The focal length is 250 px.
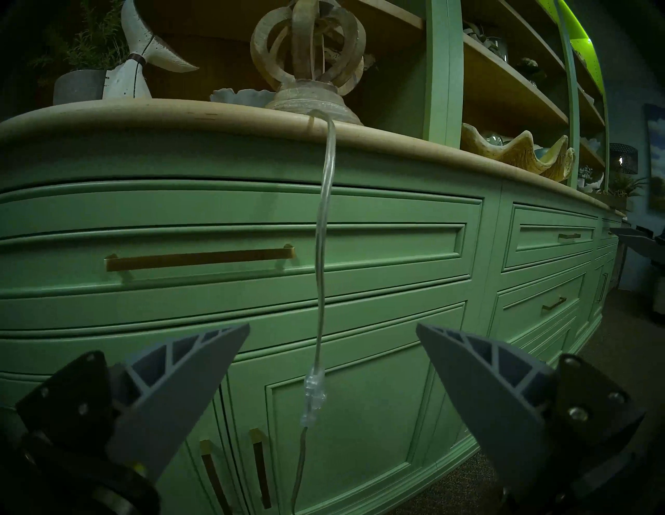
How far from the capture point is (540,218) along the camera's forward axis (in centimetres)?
50.7

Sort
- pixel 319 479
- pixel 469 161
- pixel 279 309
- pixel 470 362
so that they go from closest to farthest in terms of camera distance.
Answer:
pixel 470 362 < pixel 279 309 < pixel 469 161 < pixel 319 479

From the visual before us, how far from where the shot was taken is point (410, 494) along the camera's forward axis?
529 mm

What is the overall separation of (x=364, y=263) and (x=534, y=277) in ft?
1.708

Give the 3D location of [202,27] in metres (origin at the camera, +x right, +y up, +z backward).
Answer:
(-0.281, 0.506, -0.439)

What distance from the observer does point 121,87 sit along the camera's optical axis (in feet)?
0.864

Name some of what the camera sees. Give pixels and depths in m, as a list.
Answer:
- switch (314, 396): 0.218 m

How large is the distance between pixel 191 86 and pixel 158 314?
21.95 inches

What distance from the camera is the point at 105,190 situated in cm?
17.6

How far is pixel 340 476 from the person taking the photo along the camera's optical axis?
0.410 meters

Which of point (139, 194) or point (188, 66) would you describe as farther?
point (188, 66)

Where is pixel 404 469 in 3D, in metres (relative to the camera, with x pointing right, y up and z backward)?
(0.164, -0.477, -0.501)

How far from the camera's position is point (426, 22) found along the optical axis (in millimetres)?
435

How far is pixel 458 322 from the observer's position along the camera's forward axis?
43.8 centimetres

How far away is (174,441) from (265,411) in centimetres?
26.6

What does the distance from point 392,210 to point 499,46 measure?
2.946 feet

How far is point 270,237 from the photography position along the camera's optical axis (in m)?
0.253

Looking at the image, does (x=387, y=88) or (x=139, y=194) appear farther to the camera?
(x=387, y=88)
